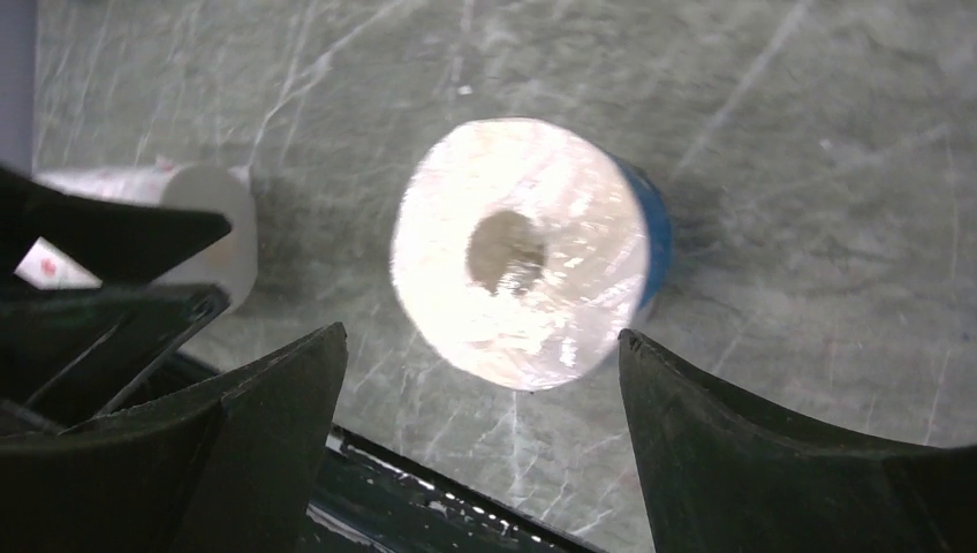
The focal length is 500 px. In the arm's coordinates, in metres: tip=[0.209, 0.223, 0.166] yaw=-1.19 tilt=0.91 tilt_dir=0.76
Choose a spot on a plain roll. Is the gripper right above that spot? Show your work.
Plain roll: at (520, 254)
Going straight down, the gripper lands at: (540, 316)
Gap right in the picture ≈ -0.008 m
Gap up in the picture ≈ 0.024 m
Picture right, in the arm's axes = (cos(yaw), sin(yaw)) = (cos(-1.19), sin(-1.19)) = (0.372, -0.928)
Picture up, in the arm's axes = (-sin(yaw), cos(yaw)) = (0.928, 0.372)
Move = gap right · picture right + gap up · picture up = -0.008 · (0.372, -0.928) + 0.024 · (0.928, 0.372) = (0.019, 0.016) m
New position = tip + move = (0.209, 0.223) + (0.019, 0.016) = (0.228, 0.239) m
Distance to move = √(0.019² + 0.016²) = 0.025 m
Lined up (within 0.02 m)? 0.025 ≥ 0.02, so no
